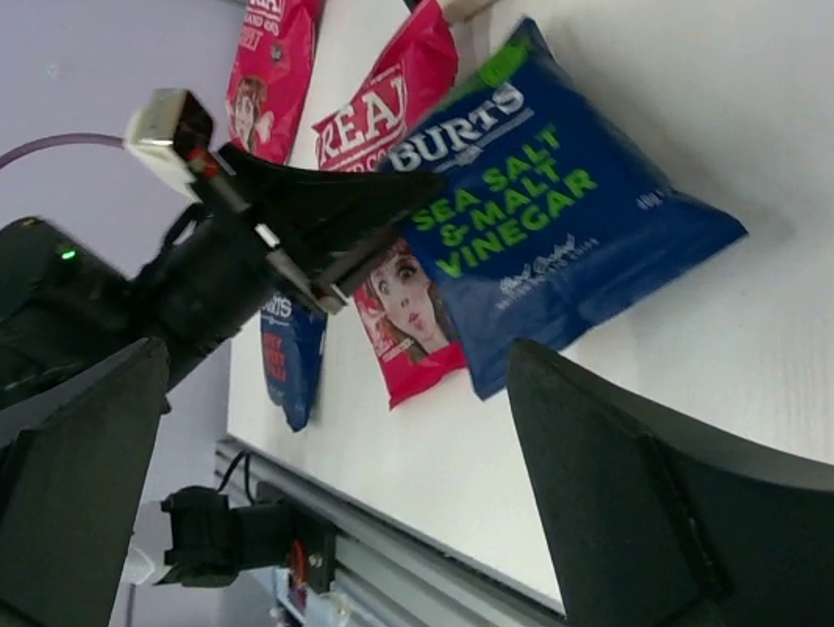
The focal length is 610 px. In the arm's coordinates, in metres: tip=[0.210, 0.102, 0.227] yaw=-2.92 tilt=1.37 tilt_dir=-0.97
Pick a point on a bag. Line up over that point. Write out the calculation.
Bag: at (556, 225)
Going straight down, the gripper lands at: (799, 373)
Error right in the image ≈ -0.058 m
Error up in the image ≈ 0.071 m
Image right, in the arm's axes = (cos(yaw), sin(yaw)) = (cos(-2.92), sin(-2.92)) = (-0.976, -0.220)
Image up, in the arm's axes = (-sin(yaw), cos(yaw)) = (0.220, -0.976)
Move = error right × image right + error up × image up = -0.058 × (-0.976, -0.220) + 0.071 × (0.220, -0.976) = (0.072, -0.057) m
Goal = tip + move = (0.210, 0.102) + (0.072, -0.057) = (0.282, 0.045) m
Length of the move = √(0.072² + (-0.057)²) = 0.092 m
Lined up before the move (within 0.02 m)? 0.092 ≥ 0.02, so no
